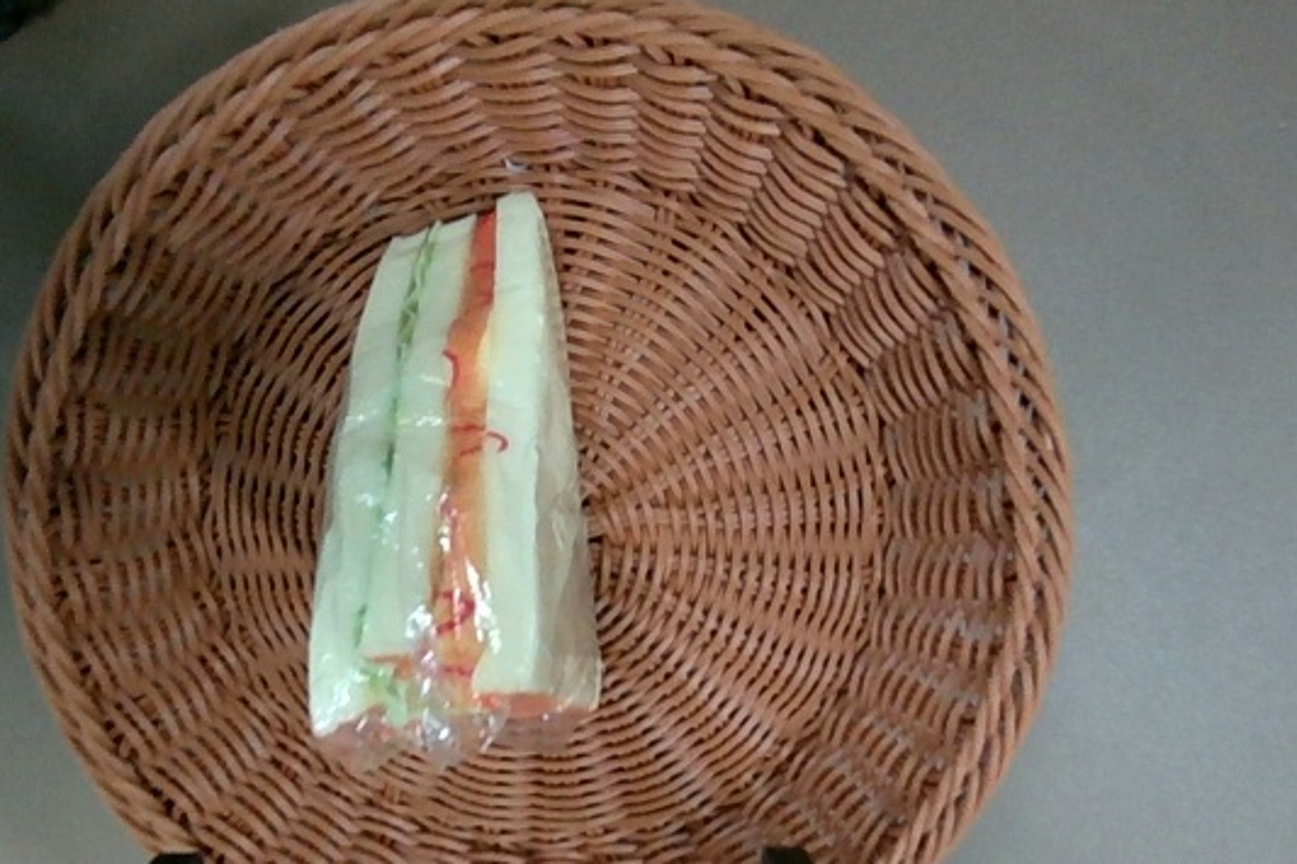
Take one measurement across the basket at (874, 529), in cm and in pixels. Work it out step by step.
Real span ≈ 29.0 cm
Edge pixels: (6, 502), (1069, 502)
Apparent span = 1069 − 6 = 1063 px
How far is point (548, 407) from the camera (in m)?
0.227
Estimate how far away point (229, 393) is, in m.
0.294
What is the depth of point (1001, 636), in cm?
25.5
